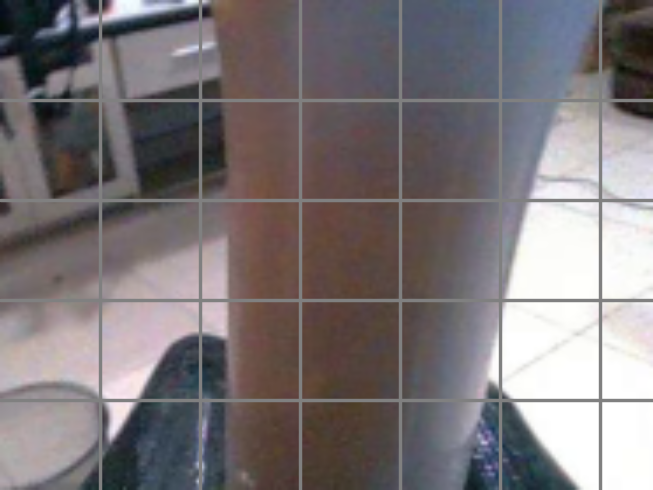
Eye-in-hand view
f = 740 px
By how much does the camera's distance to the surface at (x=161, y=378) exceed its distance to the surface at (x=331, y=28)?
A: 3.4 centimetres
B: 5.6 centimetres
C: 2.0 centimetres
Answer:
C
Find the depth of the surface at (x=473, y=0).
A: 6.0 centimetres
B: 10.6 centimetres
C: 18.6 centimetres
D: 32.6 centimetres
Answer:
A
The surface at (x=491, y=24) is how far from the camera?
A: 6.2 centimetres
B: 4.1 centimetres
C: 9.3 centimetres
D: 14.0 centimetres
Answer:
A
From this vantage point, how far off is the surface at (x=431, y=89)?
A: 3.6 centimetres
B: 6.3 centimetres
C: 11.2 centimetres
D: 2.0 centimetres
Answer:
B
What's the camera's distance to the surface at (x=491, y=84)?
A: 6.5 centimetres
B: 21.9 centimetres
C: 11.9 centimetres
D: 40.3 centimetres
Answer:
A
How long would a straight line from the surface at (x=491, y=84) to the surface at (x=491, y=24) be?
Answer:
0.5 centimetres
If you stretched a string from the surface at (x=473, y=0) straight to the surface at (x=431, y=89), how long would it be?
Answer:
0.7 centimetres
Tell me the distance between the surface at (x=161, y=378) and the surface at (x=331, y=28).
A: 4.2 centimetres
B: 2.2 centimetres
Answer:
A
